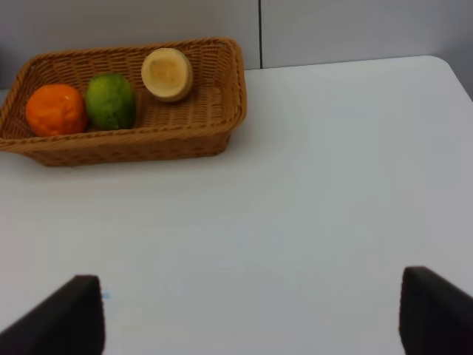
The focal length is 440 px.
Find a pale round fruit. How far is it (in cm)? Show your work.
Location: (168, 72)
Endpoints: (167, 48), (167, 101)
Size in pixels = 101 - 48 = 53 px
Actual size ≈ 6.6 cm
Depth = focal length * actual size / size in pixels = 440 * 6.6 / 53 = 54.8 cm
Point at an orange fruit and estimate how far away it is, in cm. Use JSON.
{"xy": [55, 110], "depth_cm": 51.9}
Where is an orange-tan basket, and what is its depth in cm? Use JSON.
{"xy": [185, 136], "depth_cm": 48.4}
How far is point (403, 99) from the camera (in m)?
0.60
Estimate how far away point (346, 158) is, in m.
0.53
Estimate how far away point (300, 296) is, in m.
0.41
